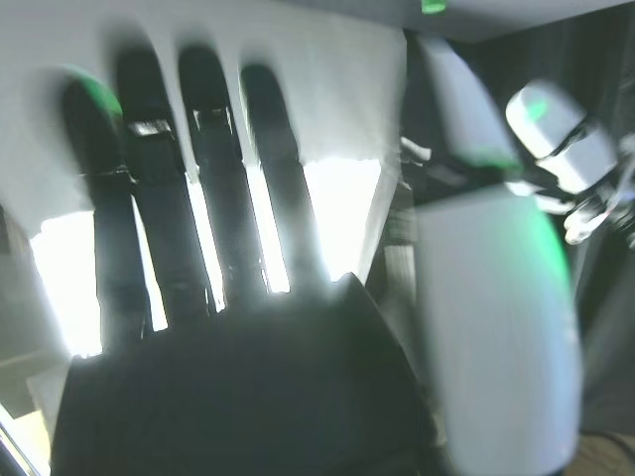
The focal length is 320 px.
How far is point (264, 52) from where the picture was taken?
411 millimetres

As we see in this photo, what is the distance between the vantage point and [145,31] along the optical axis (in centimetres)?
32.5

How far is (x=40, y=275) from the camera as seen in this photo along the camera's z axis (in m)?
0.347

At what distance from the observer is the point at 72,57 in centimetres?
29.7

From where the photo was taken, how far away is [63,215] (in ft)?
1.114
